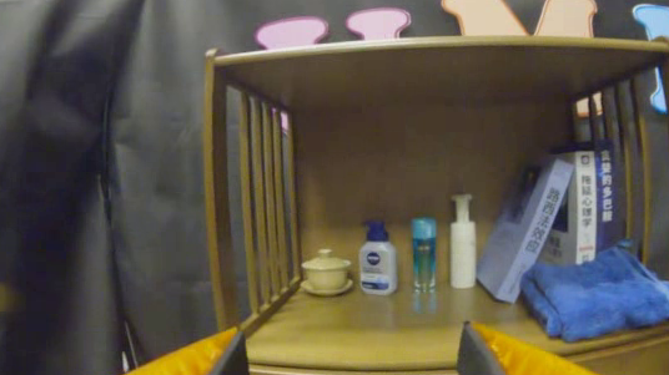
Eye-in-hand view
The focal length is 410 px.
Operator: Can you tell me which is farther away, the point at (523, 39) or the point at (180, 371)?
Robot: point at (523, 39)
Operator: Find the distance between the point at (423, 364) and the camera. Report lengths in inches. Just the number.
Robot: 15.4
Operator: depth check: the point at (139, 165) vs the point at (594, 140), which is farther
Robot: point at (139, 165)
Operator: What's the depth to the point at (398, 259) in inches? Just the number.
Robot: 29.3
